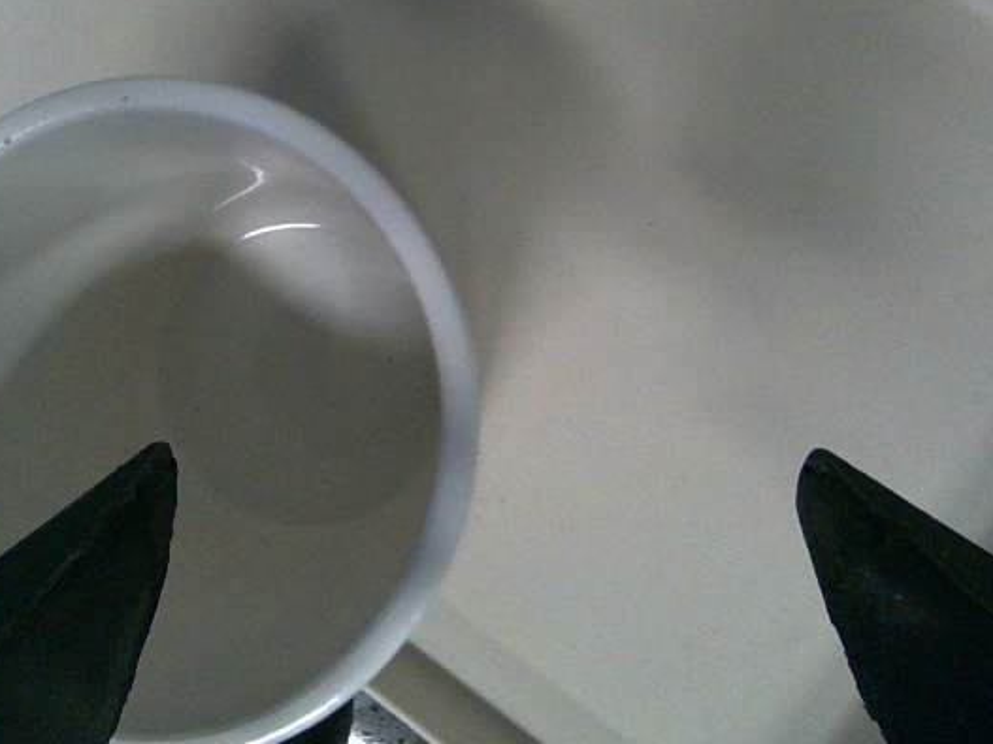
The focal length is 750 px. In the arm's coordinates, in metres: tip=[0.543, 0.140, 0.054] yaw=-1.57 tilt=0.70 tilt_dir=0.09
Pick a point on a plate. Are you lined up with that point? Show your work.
Plate: pixel (728, 217)
Where the gripper would land if it went straight down: (485, 469)
Offset right in the picture ≈ 0.055 m
Offset up in the picture ≈ 0.054 m
Picture right, in the arm's axes = (cos(yaw), sin(yaw)) = (cos(-1.57), sin(-1.57)) = (0.001, -1.000)
Picture up, in the arm's axes = (-sin(yaw), cos(yaw)) = (1.000, 0.001)
Move = offset right × picture right + offset up × picture up = 0.055 × (0.001, -1.000) + 0.054 × (1.000, 0.001) = (0.054, -0.055) m
New position = tip + move = (0.543, 0.140) + (0.054, -0.055) = (0.597, 0.085) m
Length of the move = √(0.054² + (-0.055)²) = 0.077 m
Lined up (within 0.02 m)? 0.077 ≥ 0.02, so no
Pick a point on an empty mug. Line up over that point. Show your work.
Empty mug: pixel (146, 407)
Where the gripper would land if it went straight down: (485, 469)
Offset right in the picture ≈ -0.077 m
Offset up in the picture ≈ 0.009 m
Picture right, in the arm's axes = (cos(yaw), sin(yaw)) = (cos(-1.57), sin(-1.57)) = (0.001, -1.000)
Picture up, in the arm's axes = (-sin(yaw), cos(yaw)) = (1.000, 0.001)
Move = offset right × picture right + offset up × picture up = -0.077 × (0.001, -1.000) + 0.009 × (1.000, 0.001) = (0.009, 0.077) m
New position = tip + move = (0.543, 0.140) + (0.009, 0.077) = (0.552, 0.217) m
Length of the move = √(0.009² + 0.077²) = 0.078 m
Lined up before moving (within 0.02 m)? 0.078 ≥ 0.02, so no
